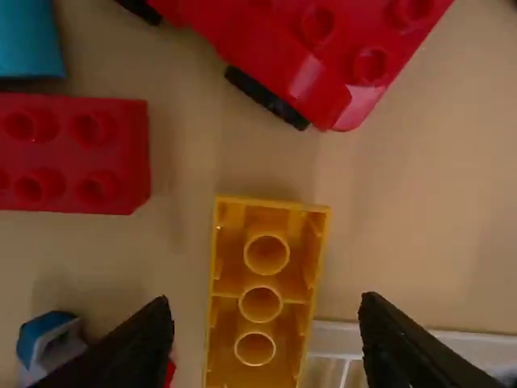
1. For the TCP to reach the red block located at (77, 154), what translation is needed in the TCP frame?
left: 5.3 cm / up: 4.5 cm / forward: 1.4 cm
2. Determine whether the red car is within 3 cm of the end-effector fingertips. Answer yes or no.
no
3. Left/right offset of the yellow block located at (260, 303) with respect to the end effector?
left: 0.2 cm
